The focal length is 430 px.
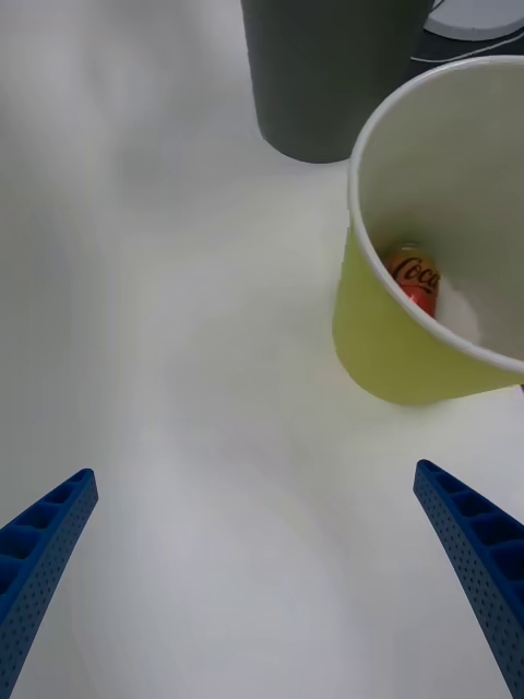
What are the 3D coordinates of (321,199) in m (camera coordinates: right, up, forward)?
(0.076, 0.182, 0.507)

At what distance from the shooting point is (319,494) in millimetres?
399

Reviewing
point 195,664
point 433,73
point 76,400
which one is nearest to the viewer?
point 433,73

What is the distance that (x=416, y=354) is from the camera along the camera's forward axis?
0.255 metres

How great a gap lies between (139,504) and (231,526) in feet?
0.289

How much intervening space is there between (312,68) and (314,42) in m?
0.030

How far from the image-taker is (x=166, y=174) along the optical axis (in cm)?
52.1

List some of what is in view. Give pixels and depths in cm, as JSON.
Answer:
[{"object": "gray bin", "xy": [328, 78], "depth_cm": 39.8}, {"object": "can", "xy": [413, 276], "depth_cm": 39.9}, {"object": "green bin", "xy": [426, 350], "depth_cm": 23.8}]

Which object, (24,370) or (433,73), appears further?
(24,370)

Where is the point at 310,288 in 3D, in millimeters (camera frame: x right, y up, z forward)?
(58, 70, 470)

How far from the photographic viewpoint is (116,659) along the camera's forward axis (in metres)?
0.353

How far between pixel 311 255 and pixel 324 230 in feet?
0.117

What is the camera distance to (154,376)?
1.430 ft

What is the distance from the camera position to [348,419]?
42.2 cm

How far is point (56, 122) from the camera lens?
0.543 meters

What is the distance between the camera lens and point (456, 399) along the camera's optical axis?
42.5 cm

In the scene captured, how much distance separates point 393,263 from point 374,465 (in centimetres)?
19.6

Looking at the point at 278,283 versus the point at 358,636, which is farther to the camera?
the point at 278,283
